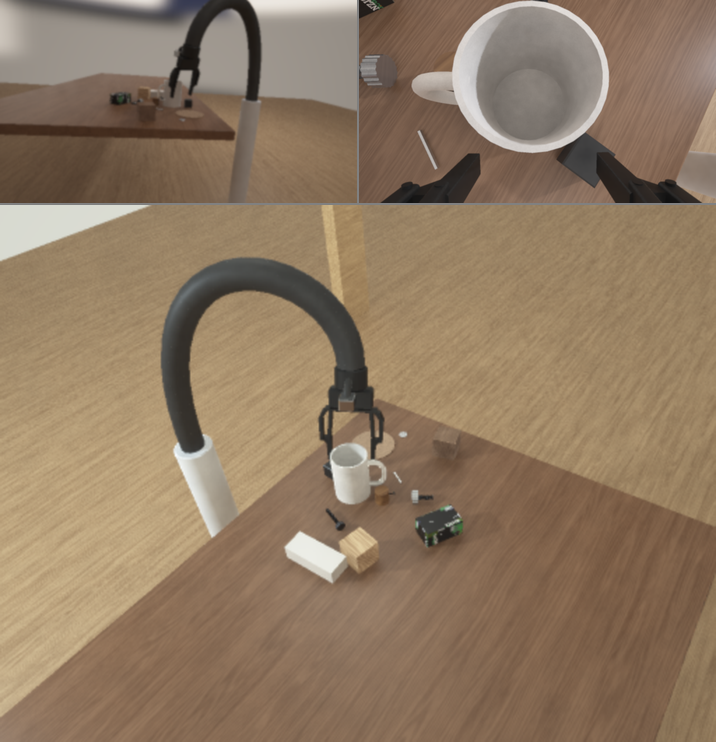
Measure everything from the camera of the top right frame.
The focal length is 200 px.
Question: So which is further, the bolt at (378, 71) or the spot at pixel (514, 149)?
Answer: bolt at (378, 71)

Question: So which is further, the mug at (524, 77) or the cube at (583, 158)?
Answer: mug

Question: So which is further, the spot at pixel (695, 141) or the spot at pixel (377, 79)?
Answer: spot at pixel (695, 141)

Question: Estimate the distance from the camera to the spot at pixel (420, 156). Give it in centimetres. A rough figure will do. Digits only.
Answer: 18

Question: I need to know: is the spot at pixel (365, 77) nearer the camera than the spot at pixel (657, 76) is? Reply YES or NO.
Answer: YES

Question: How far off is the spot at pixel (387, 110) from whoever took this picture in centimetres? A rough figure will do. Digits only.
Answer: 19

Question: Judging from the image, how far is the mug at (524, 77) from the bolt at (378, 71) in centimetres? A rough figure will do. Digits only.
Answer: 12

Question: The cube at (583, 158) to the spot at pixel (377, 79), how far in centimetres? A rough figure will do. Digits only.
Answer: 18

